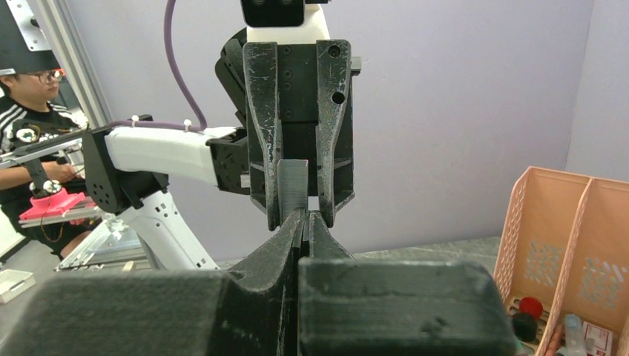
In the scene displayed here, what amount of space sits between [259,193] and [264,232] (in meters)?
0.614

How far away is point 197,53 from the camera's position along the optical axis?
0.640 metres

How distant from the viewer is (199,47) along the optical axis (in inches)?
25.03

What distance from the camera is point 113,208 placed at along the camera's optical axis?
44.0cm

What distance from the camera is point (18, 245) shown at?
2377 millimetres

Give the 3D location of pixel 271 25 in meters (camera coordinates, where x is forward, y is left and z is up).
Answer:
(0.224, 0.034, 0.105)

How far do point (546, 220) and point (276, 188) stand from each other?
54.8 centimetres

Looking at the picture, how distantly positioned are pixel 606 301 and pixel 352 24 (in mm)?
646

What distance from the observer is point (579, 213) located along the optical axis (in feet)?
1.433

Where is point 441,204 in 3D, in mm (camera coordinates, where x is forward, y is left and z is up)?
(797, -301, -69)

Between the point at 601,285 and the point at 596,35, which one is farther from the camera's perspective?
the point at 596,35

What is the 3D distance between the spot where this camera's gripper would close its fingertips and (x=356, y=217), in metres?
0.662

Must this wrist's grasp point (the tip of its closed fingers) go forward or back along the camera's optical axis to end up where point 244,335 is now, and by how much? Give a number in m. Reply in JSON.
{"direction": "back", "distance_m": 0.105}

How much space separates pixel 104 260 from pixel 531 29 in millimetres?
1199

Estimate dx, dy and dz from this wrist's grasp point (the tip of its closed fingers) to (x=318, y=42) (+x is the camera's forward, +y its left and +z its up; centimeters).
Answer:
(4.9, -0.5, 10.1)

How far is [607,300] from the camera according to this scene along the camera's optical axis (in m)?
0.508

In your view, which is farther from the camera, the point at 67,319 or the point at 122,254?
the point at 122,254

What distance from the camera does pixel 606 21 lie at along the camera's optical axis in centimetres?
61.7

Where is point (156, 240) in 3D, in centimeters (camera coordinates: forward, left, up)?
(46.6, 23.8, -9.3)

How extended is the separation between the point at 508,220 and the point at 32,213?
1.452m

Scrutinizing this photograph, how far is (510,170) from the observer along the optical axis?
0.772 m

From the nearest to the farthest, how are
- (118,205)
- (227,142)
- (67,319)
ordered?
(67,319) < (227,142) < (118,205)

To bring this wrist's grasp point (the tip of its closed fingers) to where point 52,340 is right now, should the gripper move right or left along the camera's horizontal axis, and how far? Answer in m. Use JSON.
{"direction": "left", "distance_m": 0.019}

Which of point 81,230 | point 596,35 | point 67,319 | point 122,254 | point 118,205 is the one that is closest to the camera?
point 67,319

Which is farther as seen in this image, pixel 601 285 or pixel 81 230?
pixel 81 230

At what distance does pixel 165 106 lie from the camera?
26.68 inches

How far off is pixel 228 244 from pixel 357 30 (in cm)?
58.3
